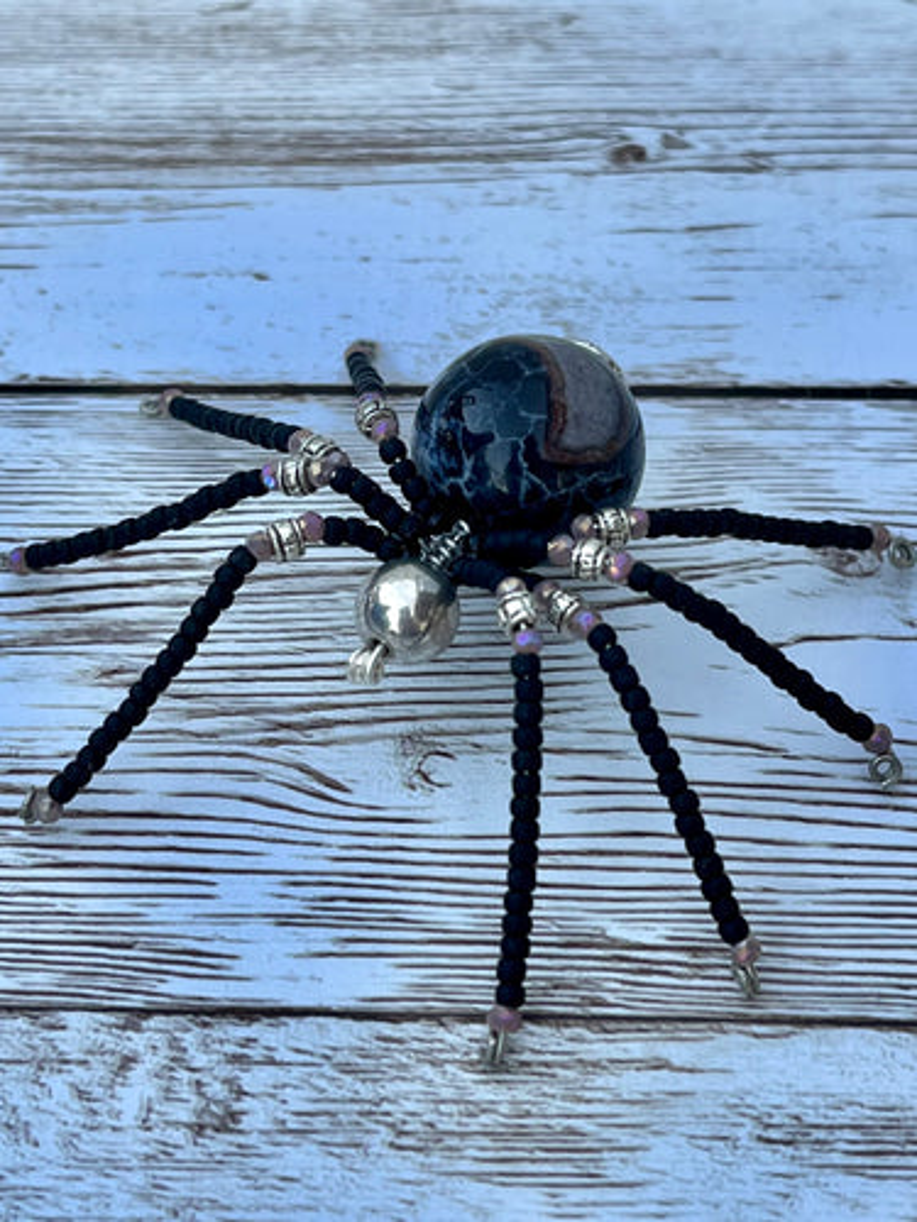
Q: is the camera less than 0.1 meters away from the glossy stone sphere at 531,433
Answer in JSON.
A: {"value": false}
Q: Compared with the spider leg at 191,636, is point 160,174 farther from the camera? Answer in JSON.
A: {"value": true}
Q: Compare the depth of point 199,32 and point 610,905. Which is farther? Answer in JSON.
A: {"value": "point 199,32"}
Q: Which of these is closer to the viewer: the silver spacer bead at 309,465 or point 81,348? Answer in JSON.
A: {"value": "silver spacer bead at 309,465"}
